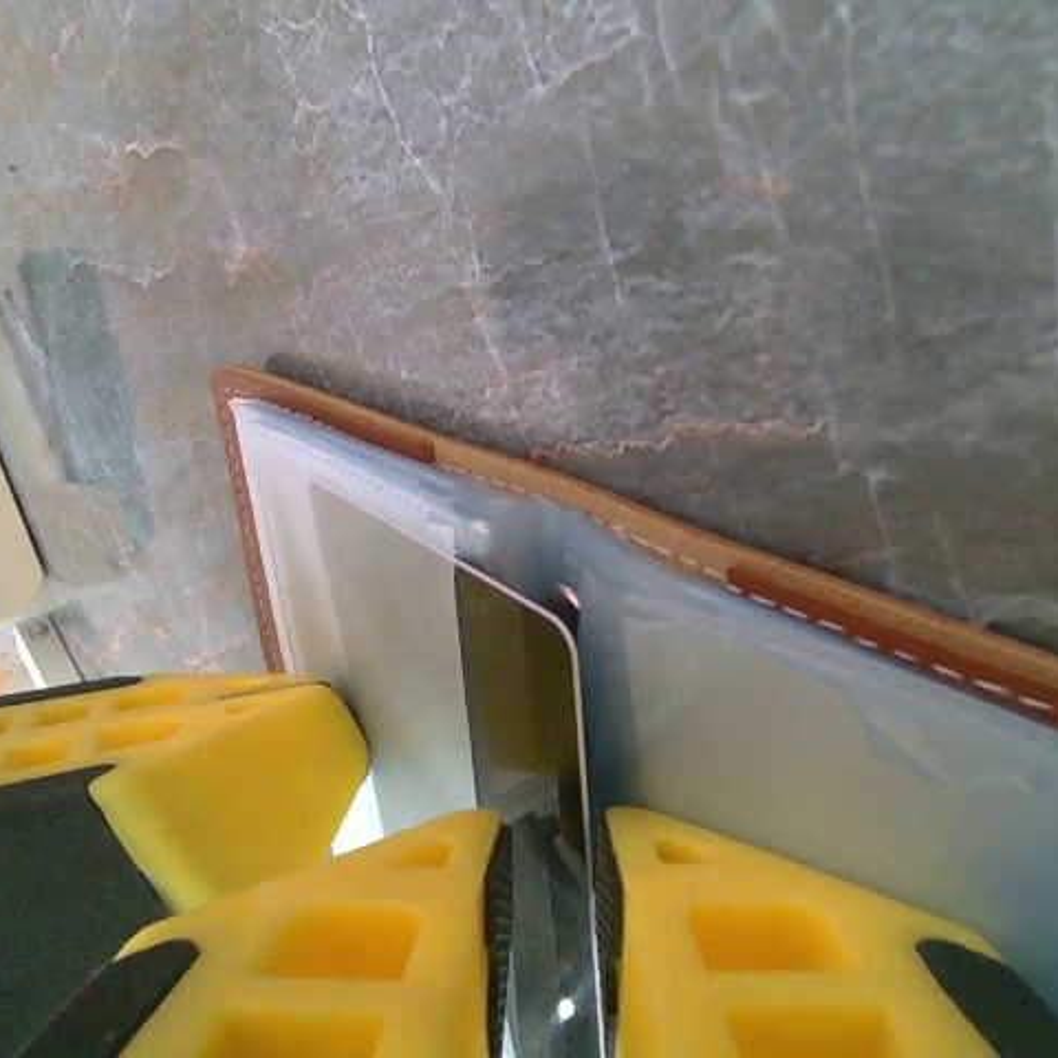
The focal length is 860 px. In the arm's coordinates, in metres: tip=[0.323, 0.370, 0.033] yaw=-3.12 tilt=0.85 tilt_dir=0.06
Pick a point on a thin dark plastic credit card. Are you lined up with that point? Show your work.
Thin dark plastic credit card: pixel (510, 684)
Going straight down, the gripper lands at: (575, 831)
Offset right in the picture ≈ -0.011 m
Offset up in the picture ≈ 0.014 m
Picture right, in the arm's axes = (cos(yaw), sin(yaw)) = (cos(-3.12), sin(-3.12)) = (-1.000, -0.022)
Picture up, in the arm's axes = (-sin(yaw), cos(yaw)) = (0.022, -1.000)
Move = offset right × picture right + offset up × picture up = -0.011 × (-1.000, -0.022) + 0.014 × (0.022, -1.000) = (0.011, -0.014) m
Goal = tip + move = (0.323, 0.370) + (0.011, -0.014) = (0.334, 0.356) m
Length of the move = √(0.011² + (-0.014)²) = 0.018 m
Lined up (within 0.02 m)? 0.018 < 0.02, so yes
